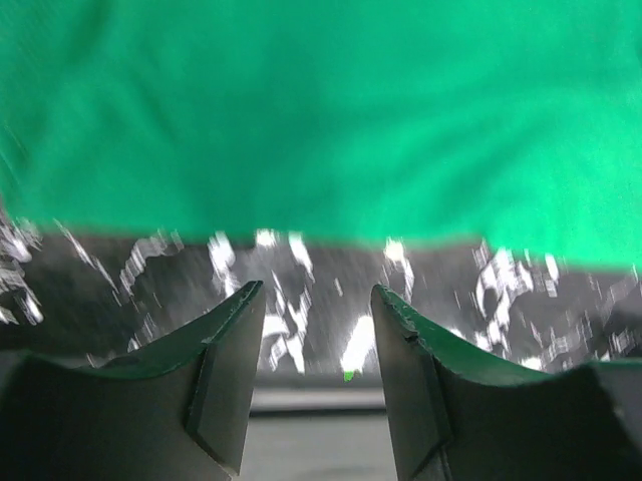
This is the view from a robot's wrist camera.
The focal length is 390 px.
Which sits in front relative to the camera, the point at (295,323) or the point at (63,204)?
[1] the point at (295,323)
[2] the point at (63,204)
2
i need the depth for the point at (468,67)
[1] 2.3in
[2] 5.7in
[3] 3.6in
2
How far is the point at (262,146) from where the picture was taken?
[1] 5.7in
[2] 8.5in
1
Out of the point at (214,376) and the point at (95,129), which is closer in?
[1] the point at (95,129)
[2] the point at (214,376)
2
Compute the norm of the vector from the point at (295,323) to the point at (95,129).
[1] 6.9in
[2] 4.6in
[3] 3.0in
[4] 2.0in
2
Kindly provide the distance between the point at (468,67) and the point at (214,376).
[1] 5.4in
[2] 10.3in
1
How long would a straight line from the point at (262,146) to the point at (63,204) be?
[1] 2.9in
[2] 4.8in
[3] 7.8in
1
